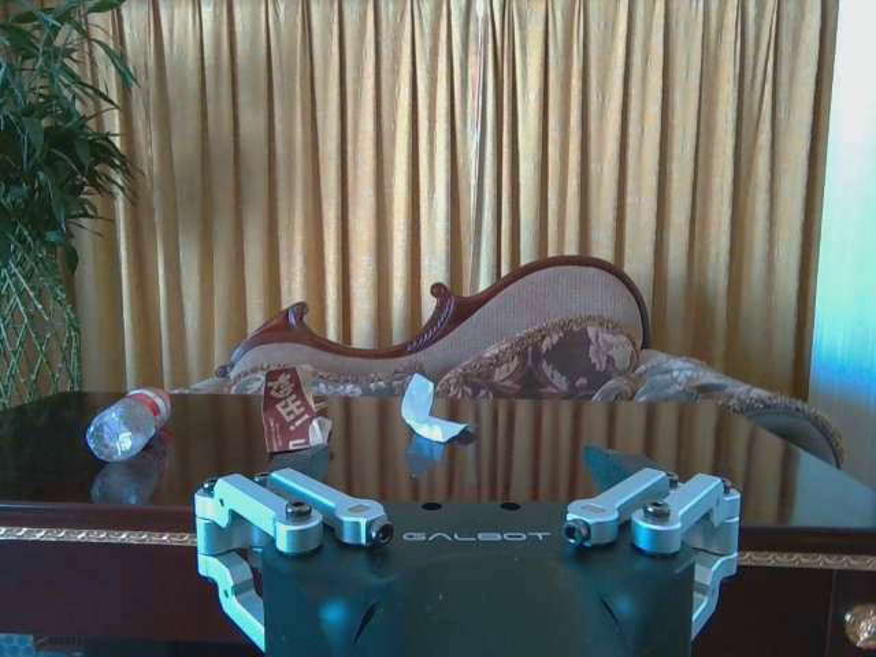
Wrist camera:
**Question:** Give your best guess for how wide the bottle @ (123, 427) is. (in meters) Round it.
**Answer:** approximately 0.06 m

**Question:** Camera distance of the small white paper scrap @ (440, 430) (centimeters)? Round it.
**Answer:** approximately 73 cm

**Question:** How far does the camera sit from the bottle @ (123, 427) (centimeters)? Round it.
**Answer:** approximately 63 cm

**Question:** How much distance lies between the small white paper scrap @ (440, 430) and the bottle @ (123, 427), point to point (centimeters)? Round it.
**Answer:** approximately 39 cm

